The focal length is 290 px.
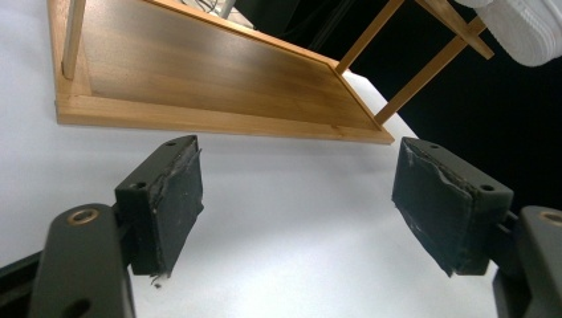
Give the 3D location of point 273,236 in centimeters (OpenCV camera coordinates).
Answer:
(-0.5, 6.1, 22.3)

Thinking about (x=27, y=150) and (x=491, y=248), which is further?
(x=27, y=150)

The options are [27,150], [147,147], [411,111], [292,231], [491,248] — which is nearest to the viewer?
[491,248]

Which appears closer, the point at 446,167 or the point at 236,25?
the point at 446,167

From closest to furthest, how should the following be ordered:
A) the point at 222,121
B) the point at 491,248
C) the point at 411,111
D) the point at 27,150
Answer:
the point at 491,248 < the point at 27,150 < the point at 222,121 < the point at 411,111

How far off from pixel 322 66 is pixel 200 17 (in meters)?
0.25

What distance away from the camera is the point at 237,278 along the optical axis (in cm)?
18.4

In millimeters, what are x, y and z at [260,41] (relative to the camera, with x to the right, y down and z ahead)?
(-31, -187, 459)

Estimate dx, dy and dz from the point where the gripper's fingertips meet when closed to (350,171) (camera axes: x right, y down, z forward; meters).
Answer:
(0.078, 0.010, 0.247)

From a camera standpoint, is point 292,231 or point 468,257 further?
point 292,231

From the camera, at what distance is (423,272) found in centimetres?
30.9

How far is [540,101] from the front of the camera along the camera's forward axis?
100.2 cm

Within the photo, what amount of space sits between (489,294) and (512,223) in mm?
386

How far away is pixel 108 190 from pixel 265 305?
0.12 meters

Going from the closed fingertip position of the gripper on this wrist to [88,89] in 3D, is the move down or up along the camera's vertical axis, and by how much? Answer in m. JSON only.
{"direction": "up", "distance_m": 0.056}

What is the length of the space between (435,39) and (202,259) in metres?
1.34

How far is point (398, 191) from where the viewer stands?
0.11 meters

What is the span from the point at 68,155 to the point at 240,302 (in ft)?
0.45

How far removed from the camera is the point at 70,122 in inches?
7.31

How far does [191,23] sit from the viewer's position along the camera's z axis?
366 mm

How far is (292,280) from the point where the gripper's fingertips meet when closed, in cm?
12.5

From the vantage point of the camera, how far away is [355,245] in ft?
0.90

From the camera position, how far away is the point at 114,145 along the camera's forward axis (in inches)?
7.70

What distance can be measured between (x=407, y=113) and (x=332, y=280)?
4.001 feet

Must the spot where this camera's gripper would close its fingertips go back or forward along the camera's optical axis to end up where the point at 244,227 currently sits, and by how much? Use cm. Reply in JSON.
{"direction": "forward", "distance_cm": 10.0}

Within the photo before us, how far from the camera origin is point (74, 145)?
179 mm

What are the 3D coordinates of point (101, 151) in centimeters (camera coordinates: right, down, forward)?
(-11.6, -0.4, 18.6)
